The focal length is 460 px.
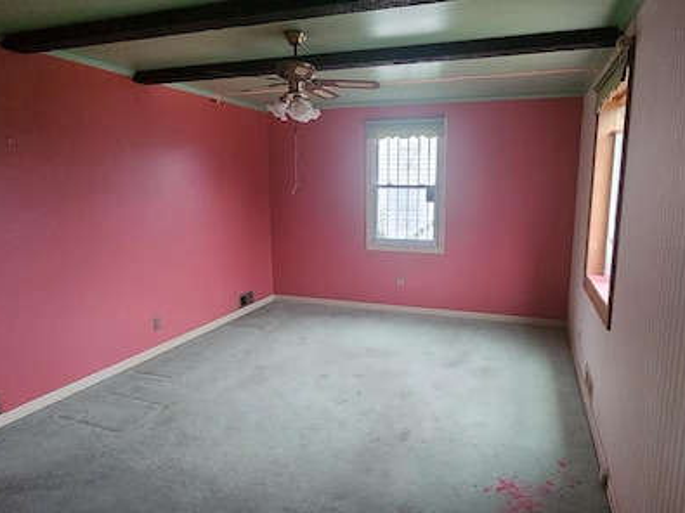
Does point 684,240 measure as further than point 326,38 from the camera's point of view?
No

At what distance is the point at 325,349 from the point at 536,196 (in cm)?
244

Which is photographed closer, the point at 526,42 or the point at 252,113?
the point at 526,42

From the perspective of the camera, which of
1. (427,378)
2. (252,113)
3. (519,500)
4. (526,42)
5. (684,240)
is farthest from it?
(252,113)

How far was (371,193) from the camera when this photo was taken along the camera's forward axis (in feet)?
16.1

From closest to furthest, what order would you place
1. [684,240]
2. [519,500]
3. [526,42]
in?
[684,240] → [519,500] → [526,42]

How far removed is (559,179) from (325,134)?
8.02 ft

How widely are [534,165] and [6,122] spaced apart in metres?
4.00

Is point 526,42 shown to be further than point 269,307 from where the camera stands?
No

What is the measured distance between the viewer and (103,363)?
3.51 meters

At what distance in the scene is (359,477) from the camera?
7.22ft

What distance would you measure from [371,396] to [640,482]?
1.77 m

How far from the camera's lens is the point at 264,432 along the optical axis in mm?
2648

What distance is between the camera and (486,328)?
4.37 m

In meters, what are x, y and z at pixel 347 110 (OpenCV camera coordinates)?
(0.08, -1.55, 4.82)

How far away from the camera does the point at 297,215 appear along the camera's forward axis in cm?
528

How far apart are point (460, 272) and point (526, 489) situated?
9.21 feet

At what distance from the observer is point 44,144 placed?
300 centimetres

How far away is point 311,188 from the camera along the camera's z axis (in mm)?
5145

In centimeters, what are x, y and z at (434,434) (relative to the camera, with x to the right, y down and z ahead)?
(53, 101, 255)

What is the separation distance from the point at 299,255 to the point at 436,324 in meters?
1.81

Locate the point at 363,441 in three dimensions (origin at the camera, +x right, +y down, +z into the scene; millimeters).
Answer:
(126, 1018, 2512)

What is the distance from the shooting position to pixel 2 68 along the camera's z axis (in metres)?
2.76
